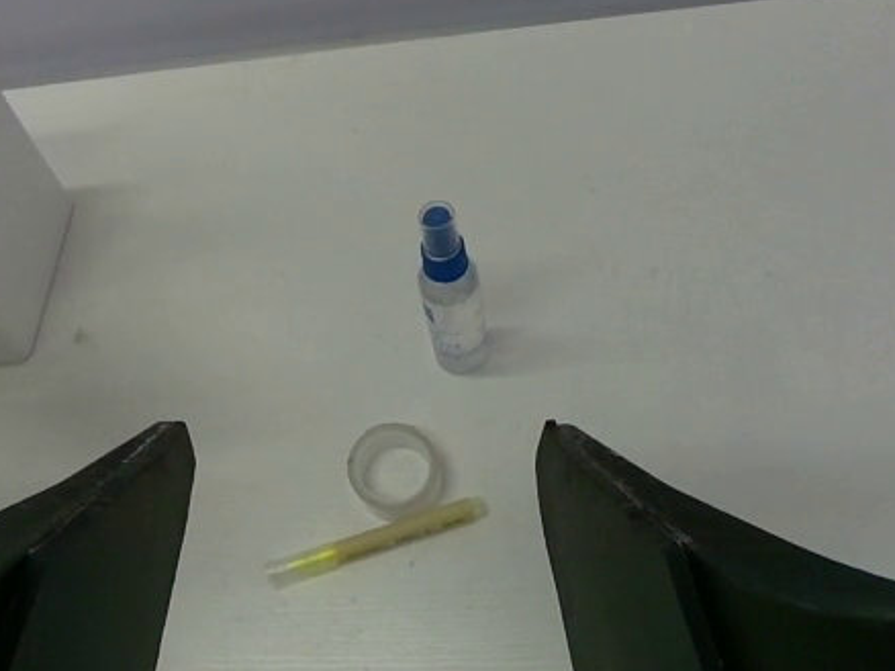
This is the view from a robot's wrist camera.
<question>How must the yellow marker seen at (327,557) translate in the camera frame (left/right, up/down, forward/back) to arrive where the small bottle seen at (450,279) is? I need it in centimetres. Use signs: + is right and up and forward. Format: JSON</question>
<answer>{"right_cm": 6.2, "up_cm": 14.6, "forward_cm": -3.1}</answer>
<question>With fingers that open to 1.5 centimeters, is the small bottle narrow enough for the gripper to close around it? Format: JSON</question>
<answer>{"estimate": false}</answer>
